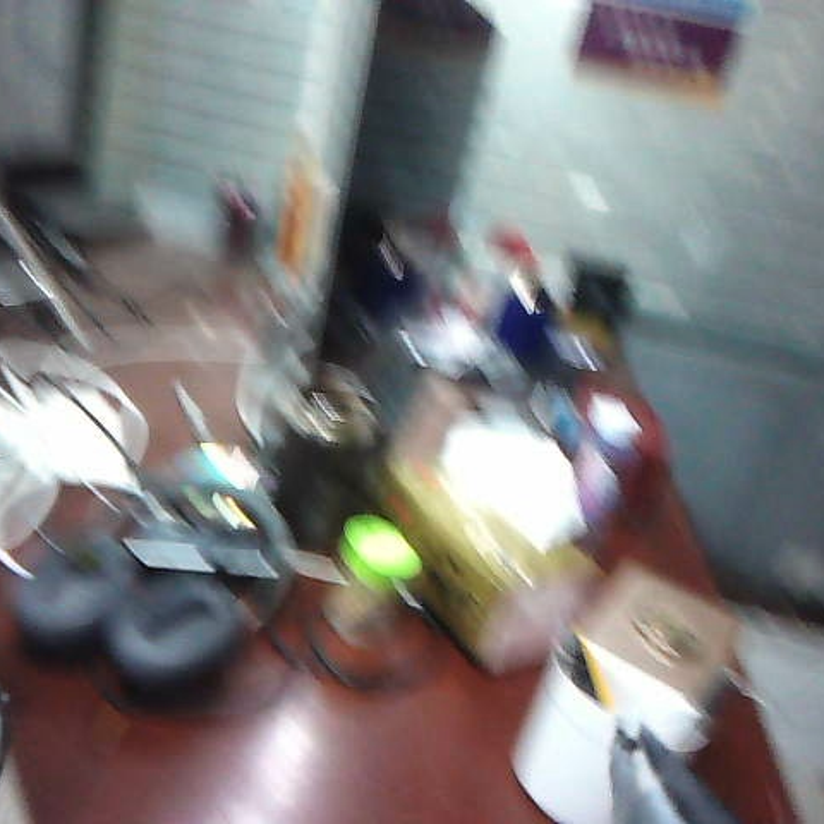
* **the pen holder @ (x=567, y=756) side-to-side offset relative to the gripper:** right by 11.8 centimeters
* **vertical aim offset for the pen holder @ (x=567, y=756), gripper frame:** down by 33.0 centimeters
* **the pen holder @ (x=567, y=756) forward distance from tips along the tool axis:** 24.9 centimeters
